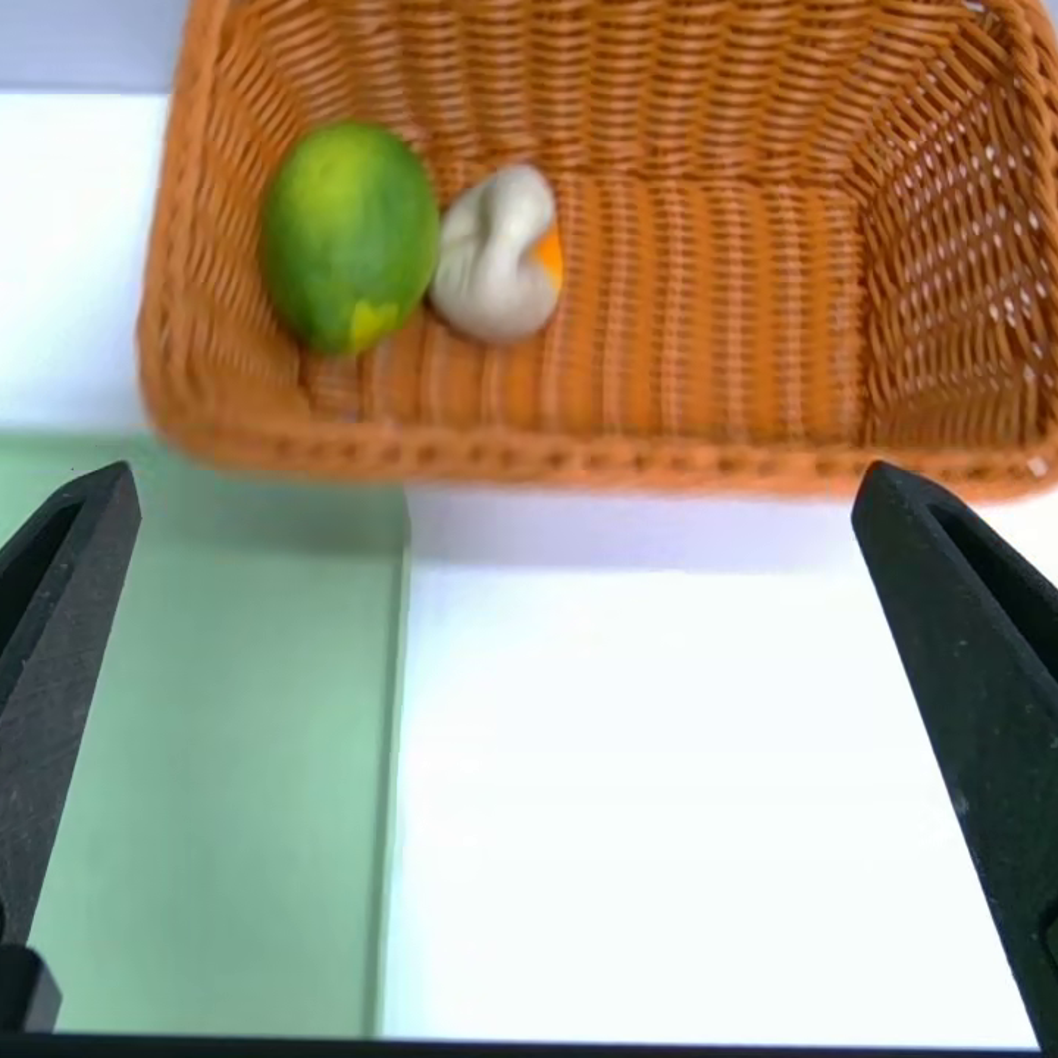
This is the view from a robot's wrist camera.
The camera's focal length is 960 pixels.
(1) Which half of the photo, left or right, would you crop off to get rid of the part of the orange basket near (804, 152)?
Solution: right
(2) Suppose the lime near (353, 215) gets flicked horizontally so it crosses the whole picture before leaving. Does it go left or right?
Solution: right
